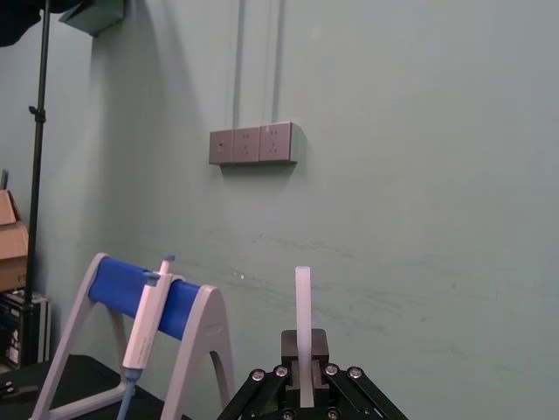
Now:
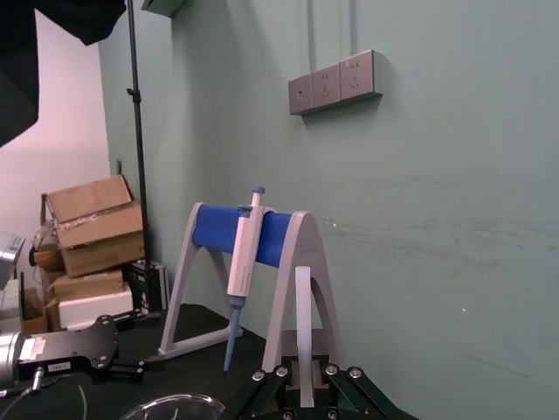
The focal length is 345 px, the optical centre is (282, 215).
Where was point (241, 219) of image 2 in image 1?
[147, 287]
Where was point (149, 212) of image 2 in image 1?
[38, 236]
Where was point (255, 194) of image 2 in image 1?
[164, 262]
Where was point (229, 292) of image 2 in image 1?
[125, 364]
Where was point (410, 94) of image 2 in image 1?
[320, 167]
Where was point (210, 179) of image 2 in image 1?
[117, 211]
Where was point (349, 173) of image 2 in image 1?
[261, 229]
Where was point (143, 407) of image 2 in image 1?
out of view
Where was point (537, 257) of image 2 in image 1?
[412, 326]
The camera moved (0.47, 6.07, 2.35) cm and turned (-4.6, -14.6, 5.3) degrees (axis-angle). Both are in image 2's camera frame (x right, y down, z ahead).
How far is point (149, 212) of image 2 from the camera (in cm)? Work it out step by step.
In image 1: (38, 236)
Lens distortion: small
With the camera's turn undone = (38, 236) rotated by (4.6, 14.6, -5.3) degrees = (154, 223)
Parallax in y = 223 - 212 = 11 px
Pixels from centre = 223 - 215 = 8 px
Depth = (focal length × move down - pixels from centre × move ahead) / parallax = (345 × 6.07 - 8 × 2.35) / 11 = (2094.15 - 18.8) / 11 = 2075.35 / 11 = 188.7 cm
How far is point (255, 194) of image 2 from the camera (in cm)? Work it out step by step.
In image 1: (164, 262)
Lens distortion: small
With the camera's turn undone = (164, 262) rotated by (4.6, 14.6, -5.3) degrees = (260, 238)
Parallax in y = 238 - 194 = 44 px
Pixels from centre = 238 - 215 = 23 px
Depth = (focal length × move down - pixels from centre × move ahead) / parallax = (345 × 6.07 - 23 × 2.35) / 44 = (2094.15 - 54.05) / 44 = 2040.1 / 44 = 46.4 cm
